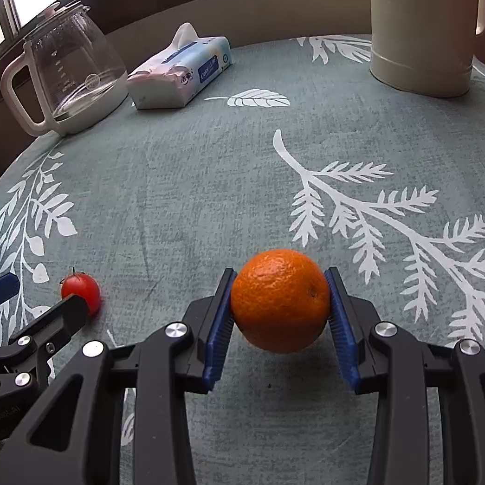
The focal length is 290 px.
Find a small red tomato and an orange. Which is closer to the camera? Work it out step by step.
Small red tomato: at (78, 282), depth ≈ 13.6 cm
Orange: at (279, 297), depth ≈ 9.1 cm
Depths: 9.1 < 13.6
Closer: orange
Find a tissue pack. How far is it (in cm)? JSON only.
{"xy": [176, 73], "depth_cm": 29.0}
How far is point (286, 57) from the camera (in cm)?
35.9
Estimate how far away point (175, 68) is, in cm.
29.0
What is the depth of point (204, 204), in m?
0.193
